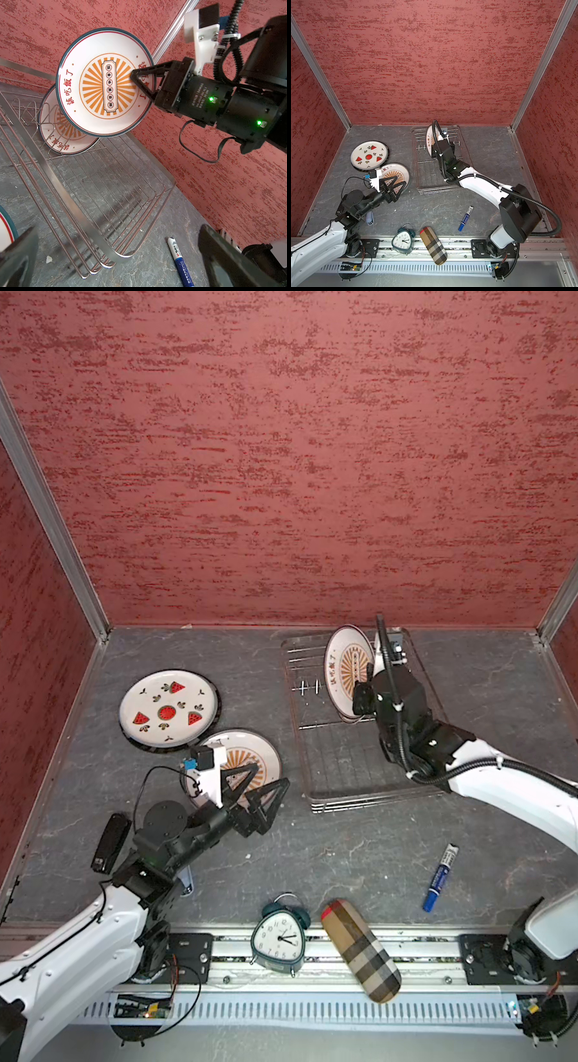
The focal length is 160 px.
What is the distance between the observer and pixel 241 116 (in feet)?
0.696

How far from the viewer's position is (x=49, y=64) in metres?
0.506

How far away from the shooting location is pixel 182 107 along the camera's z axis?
0.784ft

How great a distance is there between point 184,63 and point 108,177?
0.326 meters

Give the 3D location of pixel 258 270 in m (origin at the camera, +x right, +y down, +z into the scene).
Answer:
(0.044, 0.046, 0.071)

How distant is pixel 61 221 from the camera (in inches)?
10.26

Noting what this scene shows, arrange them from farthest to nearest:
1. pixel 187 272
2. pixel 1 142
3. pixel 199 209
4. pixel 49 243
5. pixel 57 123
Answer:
pixel 199 209 > pixel 187 272 > pixel 57 123 > pixel 1 142 > pixel 49 243

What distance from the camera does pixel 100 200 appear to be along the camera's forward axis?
0.359m

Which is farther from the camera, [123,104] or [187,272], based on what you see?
[187,272]

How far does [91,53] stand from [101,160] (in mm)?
286

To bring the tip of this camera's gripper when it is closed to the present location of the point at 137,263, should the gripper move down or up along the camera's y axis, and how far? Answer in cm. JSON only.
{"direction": "down", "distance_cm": 16.5}

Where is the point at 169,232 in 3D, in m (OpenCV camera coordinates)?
(0.065, 0.225, 0.455)

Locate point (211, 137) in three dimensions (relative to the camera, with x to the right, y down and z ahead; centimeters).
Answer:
(28.9, -2.4, 76.1)

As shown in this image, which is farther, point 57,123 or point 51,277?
point 57,123

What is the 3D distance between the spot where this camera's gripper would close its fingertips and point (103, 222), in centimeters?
26.0

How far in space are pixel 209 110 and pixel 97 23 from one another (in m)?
0.525

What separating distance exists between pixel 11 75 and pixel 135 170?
19.51 inches

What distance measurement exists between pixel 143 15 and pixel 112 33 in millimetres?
493

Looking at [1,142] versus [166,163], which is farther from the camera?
[166,163]

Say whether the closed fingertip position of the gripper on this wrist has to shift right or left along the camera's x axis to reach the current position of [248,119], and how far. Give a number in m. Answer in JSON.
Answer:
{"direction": "right", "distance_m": 0.136}

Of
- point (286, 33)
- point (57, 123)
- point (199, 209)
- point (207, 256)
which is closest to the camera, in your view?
point (207, 256)

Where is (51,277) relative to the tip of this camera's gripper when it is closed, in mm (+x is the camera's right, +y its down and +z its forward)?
(-107, 117, 106)

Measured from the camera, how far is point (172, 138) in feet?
2.741

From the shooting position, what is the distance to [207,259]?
0.302 ft

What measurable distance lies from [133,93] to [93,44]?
105 mm

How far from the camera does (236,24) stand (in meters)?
0.225

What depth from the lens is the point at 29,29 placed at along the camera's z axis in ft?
1.337
